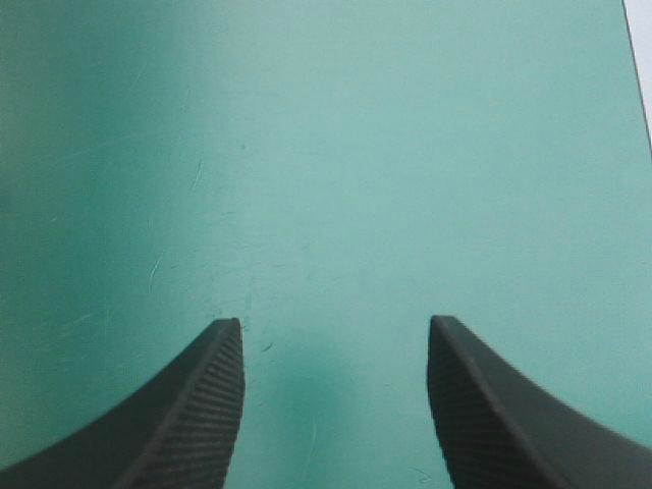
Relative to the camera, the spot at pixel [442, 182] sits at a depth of 40.4 cm.
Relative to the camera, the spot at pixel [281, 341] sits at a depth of 36.5 cm.
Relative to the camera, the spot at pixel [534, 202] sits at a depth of 40.4 cm.
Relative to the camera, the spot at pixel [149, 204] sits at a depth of 38.6 cm.
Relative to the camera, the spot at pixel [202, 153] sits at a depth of 39.9 cm.
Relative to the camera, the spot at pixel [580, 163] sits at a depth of 41.5 cm.
